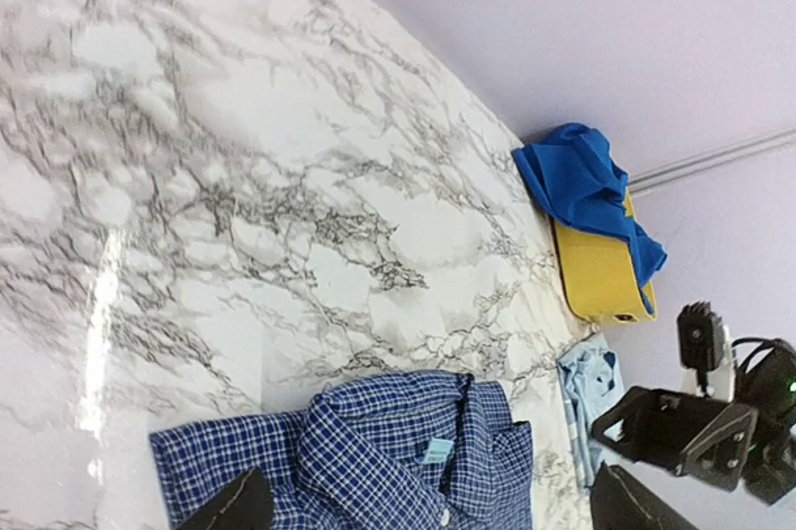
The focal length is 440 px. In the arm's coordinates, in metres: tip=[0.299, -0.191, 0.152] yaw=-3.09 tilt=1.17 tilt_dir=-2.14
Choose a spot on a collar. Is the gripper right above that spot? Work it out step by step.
Collar: pixel (385, 500)
Where the gripper would land: (194, 462)
Offset right in the picture ≈ 0.094 m
Offset up in the picture ≈ -0.016 m
Picture right, in the arm's axes = (cos(yaw), sin(yaw)) = (cos(-3.09), sin(-3.09)) = (-0.999, -0.052)
Picture up, in the arm's axes = (-sin(yaw), cos(yaw)) = (0.052, -0.999)
Move = offset right × picture right + offset up × picture up = 0.094 × (-0.999, -0.052) + (-0.016) × (0.052, -0.999) = (-0.095, 0.011) m
New position = tip + move = (0.299, -0.191) + (-0.095, 0.011) = (0.204, -0.180) m
Distance to move = √((-0.095)² + 0.011²) = 0.096 m
Lined up (within 0.02 m)? 0.096 ≥ 0.02, so no
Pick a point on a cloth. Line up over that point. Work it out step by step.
Cloth: pixel (359, 504)
Where the gripper would land: (194, 462)
Offset right in the picture ≈ 0.077 m
Offset up in the picture ≈ -0.017 m
Picture right, in the arm's axes = (cos(yaw), sin(yaw)) = (cos(-3.09), sin(-3.09)) = (-0.999, -0.052)
Picture up, in the arm's axes = (-sin(yaw), cos(yaw)) = (0.052, -0.999)
Move = offset right × picture right + offset up × picture up = 0.077 × (-0.999, -0.052) + (-0.017) × (0.052, -0.999) = (-0.078, 0.013) m
New position = tip + move = (0.299, -0.191) + (-0.078, 0.013) = (0.221, -0.178) m
Distance to move = √((-0.078)² + 0.013²) = 0.079 m
Lined up already (within 0.02 m)? 0.079 ≥ 0.02, so no
